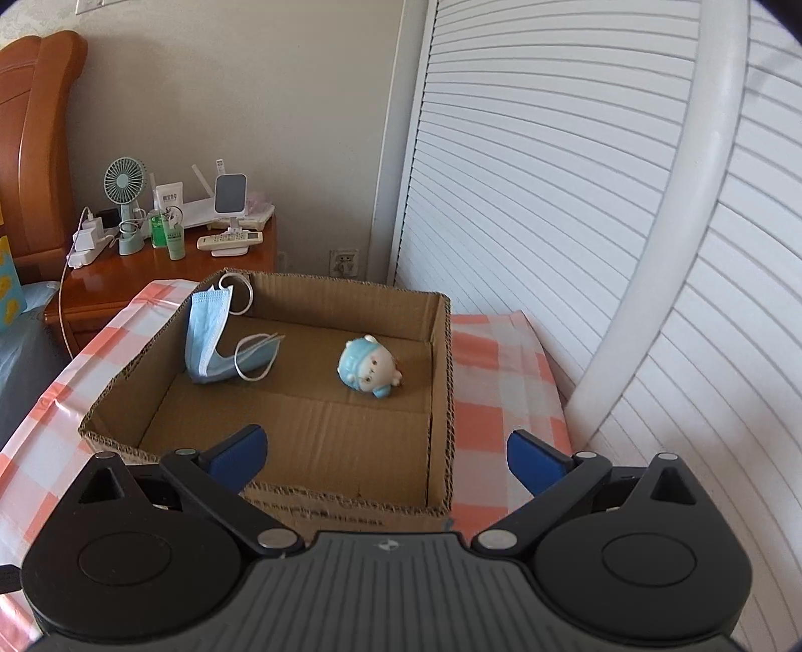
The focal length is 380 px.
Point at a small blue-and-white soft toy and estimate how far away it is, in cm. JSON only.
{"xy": [369, 369], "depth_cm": 32.1}
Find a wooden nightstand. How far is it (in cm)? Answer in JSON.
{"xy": [165, 271], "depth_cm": 61.1}
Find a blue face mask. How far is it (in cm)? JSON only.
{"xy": [208, 334], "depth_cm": 30.3}
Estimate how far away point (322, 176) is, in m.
0.895
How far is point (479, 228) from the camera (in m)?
0.602
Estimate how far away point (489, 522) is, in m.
0.257
